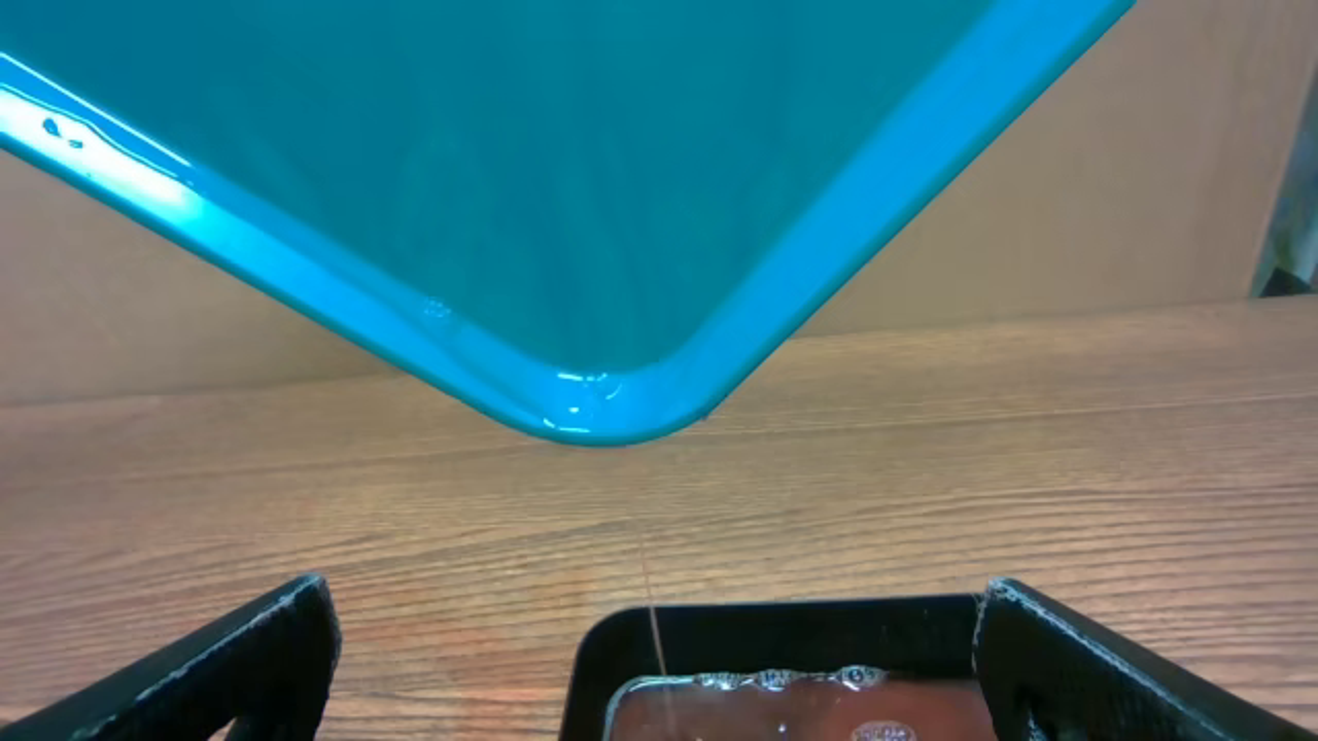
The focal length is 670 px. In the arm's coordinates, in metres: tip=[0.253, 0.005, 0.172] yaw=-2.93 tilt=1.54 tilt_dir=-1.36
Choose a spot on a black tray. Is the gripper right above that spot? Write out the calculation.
Black tray: at (598, 639)
Going straight down, the gripper lands: below the picture
Offset right in the picture ~ -0.040 m
Offset up in the picture ~ 0.125 m
Picture right, in the arm's axes = (cos(yaw), sin(yaw)) = (cos(-2.93), sin(-2.93)) = (-0.978, -0.210)
Picture up, in the arm's axes = (-sin(yaw), cos(yaw)) = (0.210, -0.978)
Move = offset right * picture right + offset up * picture up = -0.040 * (-0.978, -0.210) + 0.125 * (0.210, -0.978) = (0.065, -0.114) m
Goal = tip + move = (0.253, 0.005) + (0.065, -0.114) = (0.318, -0.109) m
Distance to move = sqrt(0.065**2 + (-0.114)**2) = 0.131 m
Lined up (within 0.02 m)? 0.131 >= 0.02, so no
